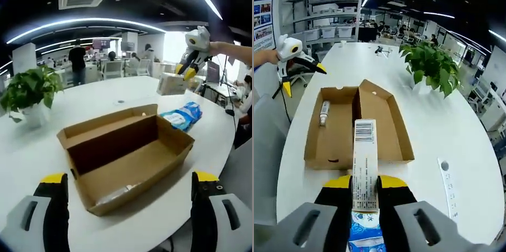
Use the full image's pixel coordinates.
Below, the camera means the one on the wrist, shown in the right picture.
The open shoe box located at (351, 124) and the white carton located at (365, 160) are 31.0 centimetres apart.
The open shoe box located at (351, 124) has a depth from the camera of 42.8 centimetres.
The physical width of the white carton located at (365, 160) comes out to 2.7 centimetres.
